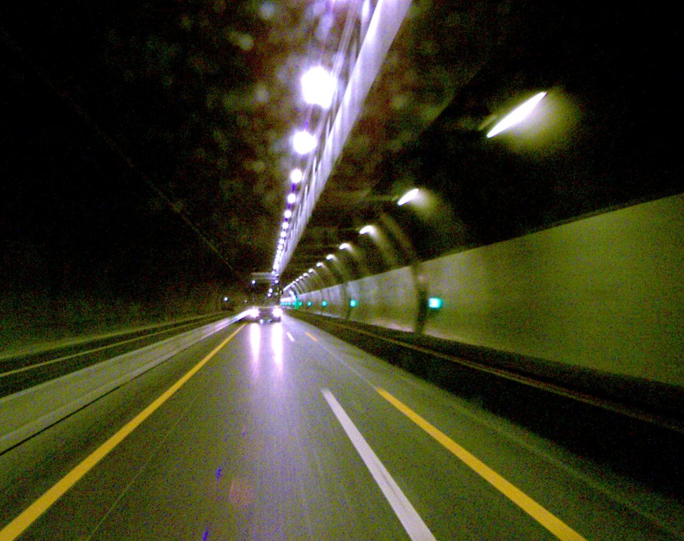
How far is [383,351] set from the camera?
16677mm

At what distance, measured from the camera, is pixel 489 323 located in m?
16.3

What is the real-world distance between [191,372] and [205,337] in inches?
392

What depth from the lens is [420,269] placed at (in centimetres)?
2322

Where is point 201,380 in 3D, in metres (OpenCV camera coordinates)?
(-3.11, 2.37, 10.96)

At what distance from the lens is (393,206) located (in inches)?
812

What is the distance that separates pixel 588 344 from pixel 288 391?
620cm

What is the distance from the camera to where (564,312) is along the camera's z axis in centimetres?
1241

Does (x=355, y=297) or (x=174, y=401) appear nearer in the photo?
(x=174, y=401)

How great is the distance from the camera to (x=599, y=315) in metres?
11.2

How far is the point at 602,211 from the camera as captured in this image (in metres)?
10.6

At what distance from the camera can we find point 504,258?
1516 centimetres

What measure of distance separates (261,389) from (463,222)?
917 cm

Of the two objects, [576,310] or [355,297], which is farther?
[355,297]

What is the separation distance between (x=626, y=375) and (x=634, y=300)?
1.34 meters

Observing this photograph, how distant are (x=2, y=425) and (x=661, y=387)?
9.62 metres

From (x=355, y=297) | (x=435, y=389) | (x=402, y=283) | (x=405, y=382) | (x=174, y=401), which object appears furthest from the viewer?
(x=355, y=297)

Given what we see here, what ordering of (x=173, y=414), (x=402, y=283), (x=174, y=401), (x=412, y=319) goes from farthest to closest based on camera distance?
(x=402, y=283) > (x=412, y=319) > (x=174, y=401) > (x=173, y=414)

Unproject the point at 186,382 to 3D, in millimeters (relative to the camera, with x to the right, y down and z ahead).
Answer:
(-3355, 2378, 10712)

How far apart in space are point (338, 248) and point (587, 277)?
1023 inches

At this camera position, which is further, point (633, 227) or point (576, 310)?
point (576, 310)

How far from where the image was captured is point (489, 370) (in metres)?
11.9

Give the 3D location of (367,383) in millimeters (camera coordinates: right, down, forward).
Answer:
(430, 2220, 10348)
